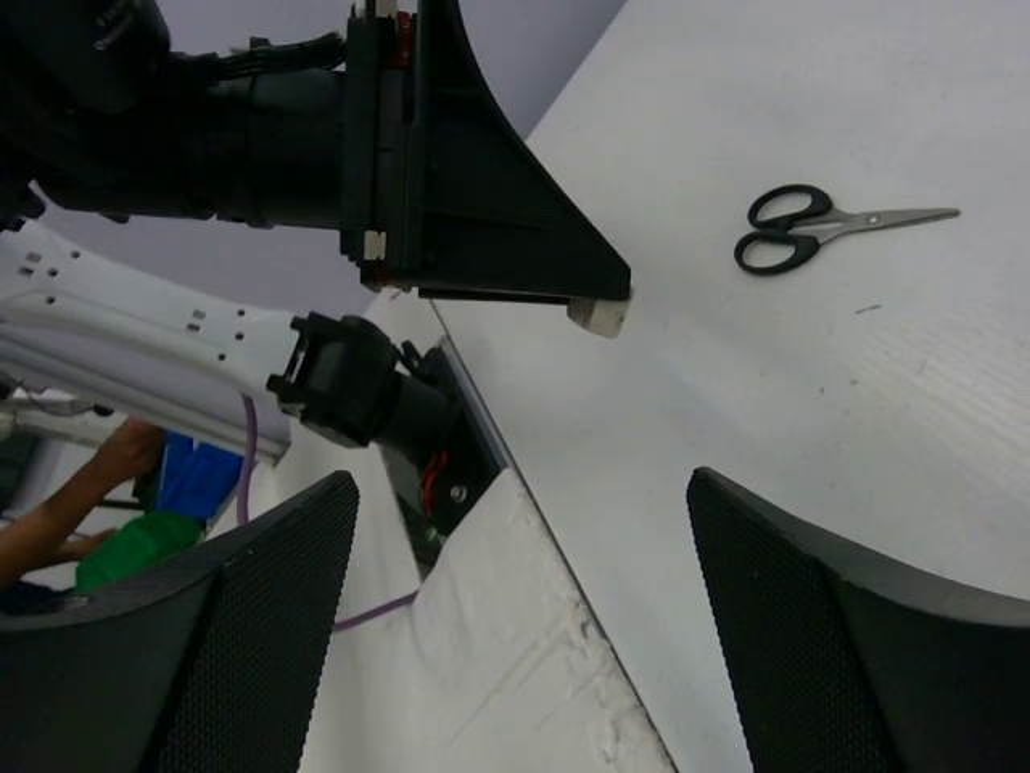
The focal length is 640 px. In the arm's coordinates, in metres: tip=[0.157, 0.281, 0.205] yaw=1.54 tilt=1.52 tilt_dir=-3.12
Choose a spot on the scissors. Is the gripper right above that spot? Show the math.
Scissors: at (821, 213)
Going straight down, the gripper lands at: (870, 629)
Gap right in the image ~ 0.044 m (as if seen from straight overhead; perspective puts the point's pixel left of the landing spot)
Gap up in the image ~ 0.218 m
Image right, in the arm's axes = (cos(yaw), sin(yaw)) = (cos(1.54), sin(1.54)) = (0.031, 1.000)
Image up, in the arm's axes = (-sin(yaw), cos(yaw)) = (-1.000, 0.031)
Move = gap right * image right + gap up * image up = 0.044 * (0.031, 1.000) + 0.218 * (-1.000, 0.031) = (-0.217, 0.051) m
Target = tip + move = (0.157, 0.281) + (-0.217, 0.051) = (-0.060, 0.332) m
Length of the move = sqrt((-0.217)**2 + 0.051**2) = 0.223 m
Lined up (within 0.02 m)? 0.223 >= 0.02, so no
